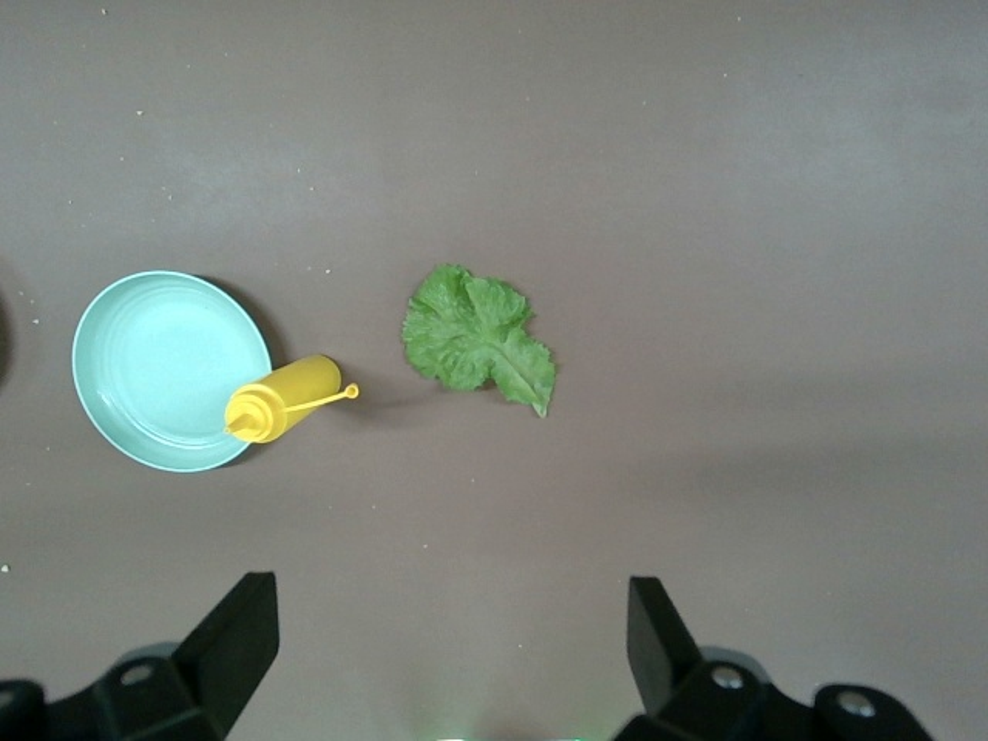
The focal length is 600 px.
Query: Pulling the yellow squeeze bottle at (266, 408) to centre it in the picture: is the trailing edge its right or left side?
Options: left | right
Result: left
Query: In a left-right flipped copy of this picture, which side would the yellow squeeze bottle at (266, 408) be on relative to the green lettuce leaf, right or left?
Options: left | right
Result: right
